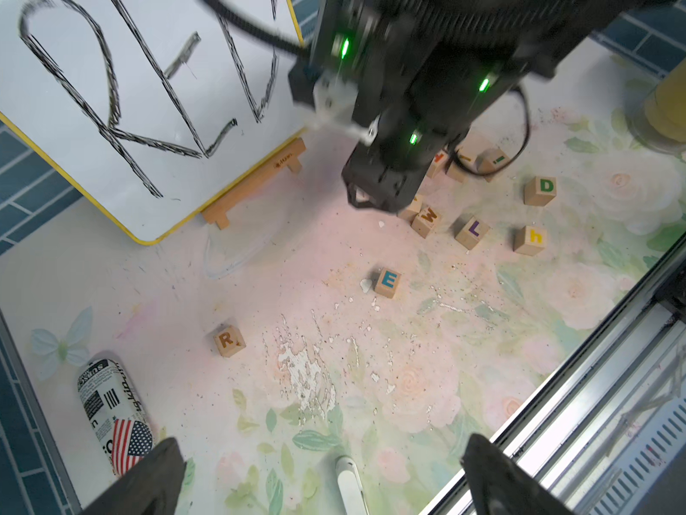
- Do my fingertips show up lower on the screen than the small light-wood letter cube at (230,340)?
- yes
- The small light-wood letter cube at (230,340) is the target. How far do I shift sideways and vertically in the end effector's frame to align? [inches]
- left by 5.0 in / down by 6.6 in
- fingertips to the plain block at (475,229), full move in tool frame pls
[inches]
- right by 8.7 in / down by 1.8 in / forward by 13.3 in
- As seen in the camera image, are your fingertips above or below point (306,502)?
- above
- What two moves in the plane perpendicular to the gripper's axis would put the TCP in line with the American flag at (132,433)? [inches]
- left by 9.6 in / down by 9.8 in
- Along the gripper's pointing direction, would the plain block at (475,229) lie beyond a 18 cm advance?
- yes
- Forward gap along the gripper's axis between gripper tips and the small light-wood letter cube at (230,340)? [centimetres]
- roughly 25.7 cm
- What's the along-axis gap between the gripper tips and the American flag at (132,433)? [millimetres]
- roughly 185 mm
